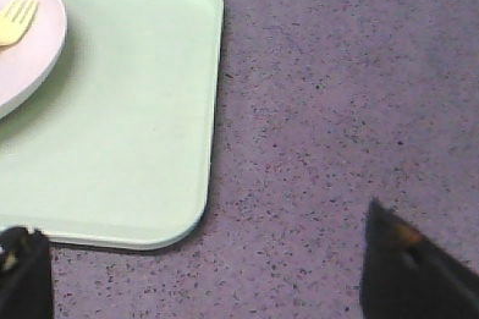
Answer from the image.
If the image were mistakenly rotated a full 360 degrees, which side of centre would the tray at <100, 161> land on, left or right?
left
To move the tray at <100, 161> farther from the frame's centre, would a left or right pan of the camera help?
right
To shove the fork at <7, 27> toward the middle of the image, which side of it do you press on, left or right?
left
